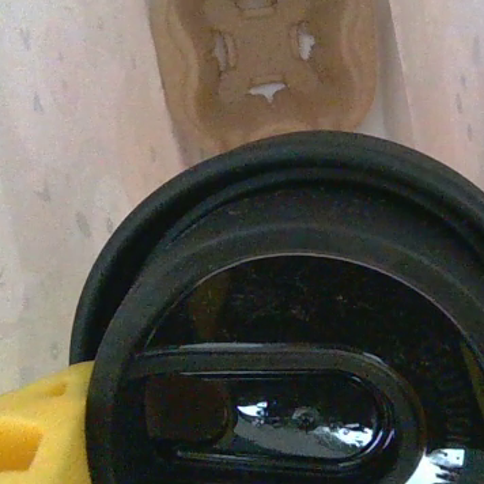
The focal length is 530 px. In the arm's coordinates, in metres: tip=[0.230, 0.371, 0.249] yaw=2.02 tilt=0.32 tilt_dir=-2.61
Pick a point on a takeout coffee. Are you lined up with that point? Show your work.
Takeout coffee: pixel (310, 321)
Spot straight below the gripper: (317, 393)
Error right in the picture ~ 0.000 m
Error up in the picture ~ 0.019 m
Picture right, in the arm's axes = (cos(yaw), sin(yaw)) = (cos(2.02), sin(2.02)) = (-0.434, 0.901)
Picture up, in the arm's axes = (-sin(yaw), cos(yaw)) = (-0.901, -0.434)
Move = error right * picture right + error up * picture up = 0.000 * (-0.434, 0.901) + 0.019 * (-0.901, -0.434) = (-0.017, -0.008) m
New position = tip + move = (0.230, 0.371) + (-0.017, -0.008) = (0.213, 0.363) m
Length of the move = sqrt((-0.017)**2 + (-0.008)**2) = 0.019 m
Lined up (within 0.02 m)? 0.019 < 0.02, so yes
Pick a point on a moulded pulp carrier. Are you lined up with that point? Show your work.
Moulded pulp carrier: pixel (263, 29)
Spot straight below the gripper: (317, 393)
Error right in the picture ~ -0.035 m
Error up in the picture ~ 0.099 m
Picture right, in the arm's axes = (cos(yaw), sin(yaw)) = (cos(2.02), sin(2.02)) = (-0.434, 0.901)
Picture up, in the arm's axes = (-sin(yaw), cos(yaw)) = (-0.901, -0.434)
Move = error right * picture right + error up * picture up = -0.035 * (-0.434, 0.901) + 0.099 * (-0.901, -0.434) = (-0.074, -0.075) m
New position = tip + move = (0.230, 0.371) + (-0.074, -0.075) = (0.156, 0.296) m
Length of the move = sqrt((-0.074)**2 + (-0.075)**2) = 0.105 m
Lined up (within 0.02 m)? 0.105 >= 0.02, so no
